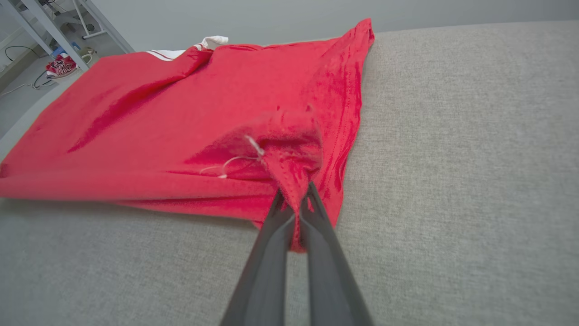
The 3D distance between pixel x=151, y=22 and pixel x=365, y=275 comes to 75.7 cm.
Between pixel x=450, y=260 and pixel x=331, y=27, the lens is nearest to pixel x=450, y=260.
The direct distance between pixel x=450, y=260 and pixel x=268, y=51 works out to 27.6 cm.
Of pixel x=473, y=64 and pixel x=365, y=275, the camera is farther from pixel x=473, y=64.
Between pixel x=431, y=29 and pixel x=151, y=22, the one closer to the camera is pixel x=431, y=29.
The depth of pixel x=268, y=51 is 28.0 cm.
